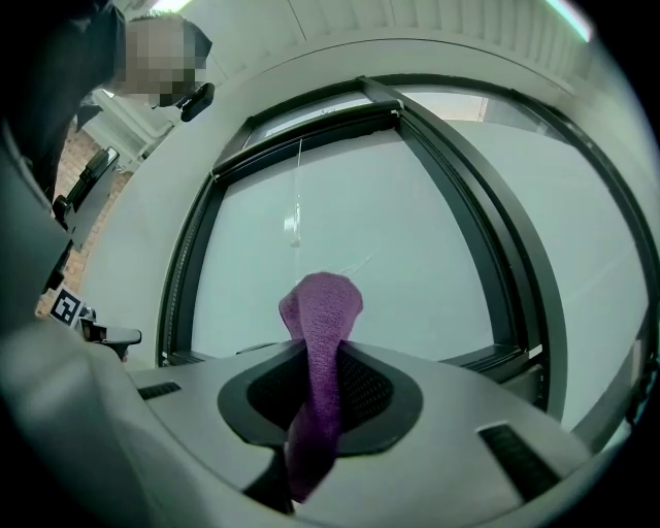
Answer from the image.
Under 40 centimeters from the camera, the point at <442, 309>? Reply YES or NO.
YES
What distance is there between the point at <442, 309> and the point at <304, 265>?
31.3 centimeters
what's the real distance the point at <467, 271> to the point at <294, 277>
38.3 centimeters
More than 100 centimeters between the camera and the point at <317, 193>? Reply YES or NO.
NO
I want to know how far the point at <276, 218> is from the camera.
46.9 centimeters
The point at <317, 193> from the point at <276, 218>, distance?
14.8 centimeters
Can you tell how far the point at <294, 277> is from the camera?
37.4 centimeters
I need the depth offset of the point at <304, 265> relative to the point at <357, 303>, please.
26.5 centimeters
